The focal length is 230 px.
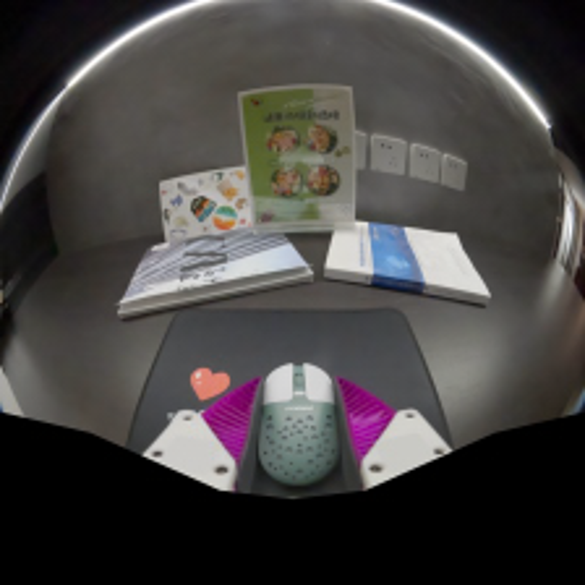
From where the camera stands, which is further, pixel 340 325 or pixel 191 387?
pixel 340 325

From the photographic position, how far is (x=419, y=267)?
1.089 feet

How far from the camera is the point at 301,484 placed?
104mm

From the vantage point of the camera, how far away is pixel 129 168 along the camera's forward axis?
408 millimetres

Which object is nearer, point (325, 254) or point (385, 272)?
point (385, 272)

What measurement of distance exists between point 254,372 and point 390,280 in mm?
228

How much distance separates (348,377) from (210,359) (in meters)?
0.141

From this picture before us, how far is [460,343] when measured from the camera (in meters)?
0.231

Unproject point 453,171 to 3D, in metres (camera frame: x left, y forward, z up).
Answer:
(-0.417, 0.415, 0.314)

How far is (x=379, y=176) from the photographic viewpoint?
45.2 cm

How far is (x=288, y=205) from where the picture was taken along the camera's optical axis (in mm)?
431

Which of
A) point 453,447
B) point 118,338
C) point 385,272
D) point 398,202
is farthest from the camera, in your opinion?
point 398,202

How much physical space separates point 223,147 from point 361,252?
37.4 centimetres

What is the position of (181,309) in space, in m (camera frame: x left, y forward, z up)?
(0.154, 0.290, -0.024)

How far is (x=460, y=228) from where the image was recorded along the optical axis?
0.513 meters

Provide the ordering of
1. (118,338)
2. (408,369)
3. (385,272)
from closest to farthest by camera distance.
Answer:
(408,369)
(118,338)
(385,272)

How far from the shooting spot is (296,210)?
436 mm

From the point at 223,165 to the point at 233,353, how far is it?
421 millimetres

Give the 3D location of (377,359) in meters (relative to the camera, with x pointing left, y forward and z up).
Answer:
(-0.088, 0.220, -0.070)

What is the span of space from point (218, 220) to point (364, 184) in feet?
1.124

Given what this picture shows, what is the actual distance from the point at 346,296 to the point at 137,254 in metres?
0.466

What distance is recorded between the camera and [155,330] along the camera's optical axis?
0.838 ft

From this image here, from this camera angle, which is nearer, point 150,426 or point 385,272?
point 150,426
